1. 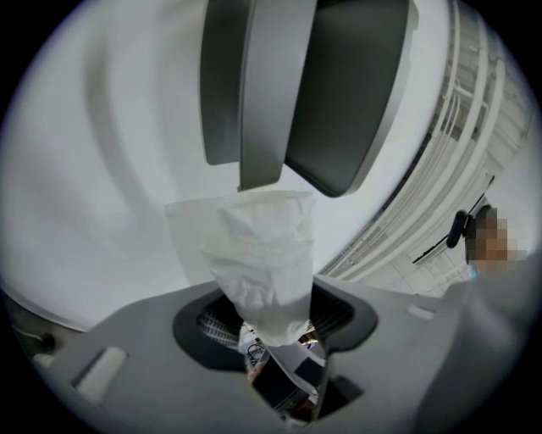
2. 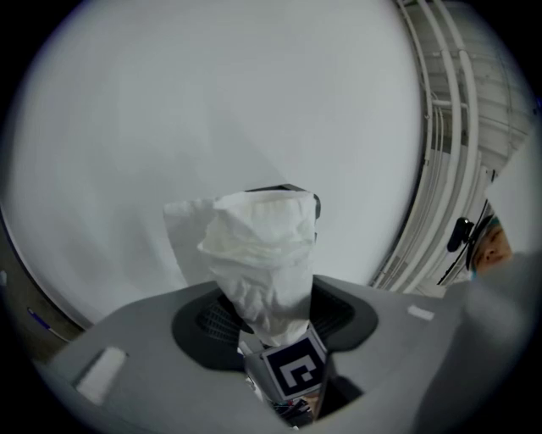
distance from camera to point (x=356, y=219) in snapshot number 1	64.6 centimeters
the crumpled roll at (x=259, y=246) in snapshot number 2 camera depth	5.8 centimeters
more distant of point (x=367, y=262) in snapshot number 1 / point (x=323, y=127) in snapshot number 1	point (x=367, y=262) in snapshot number 1
